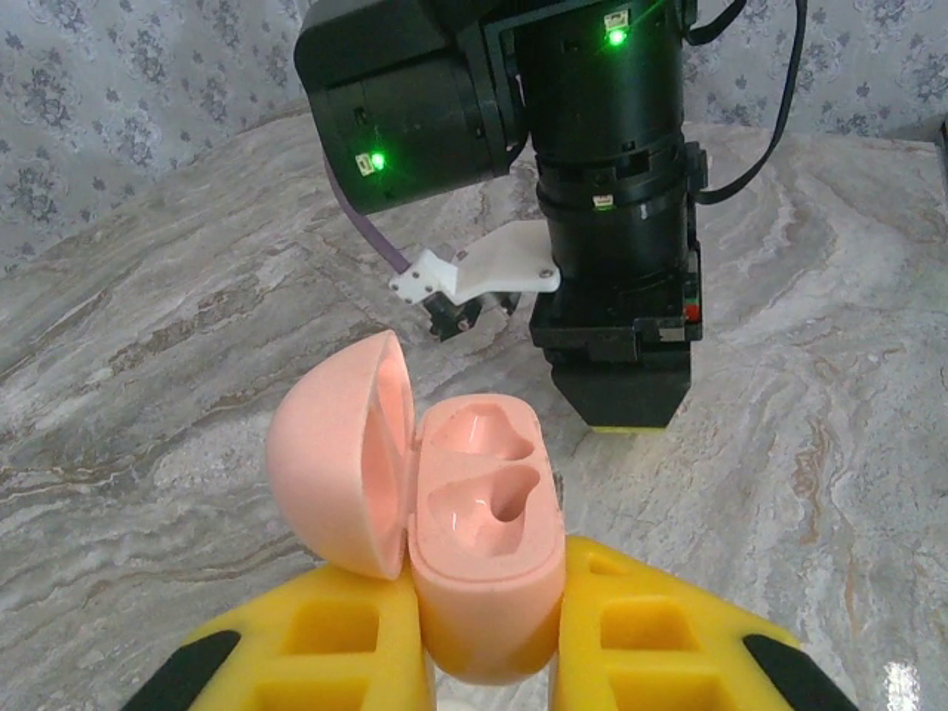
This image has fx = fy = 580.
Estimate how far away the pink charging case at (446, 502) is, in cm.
7.6
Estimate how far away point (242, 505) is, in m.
0.301
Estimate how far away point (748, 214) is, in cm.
45.9
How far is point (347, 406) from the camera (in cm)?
7.3
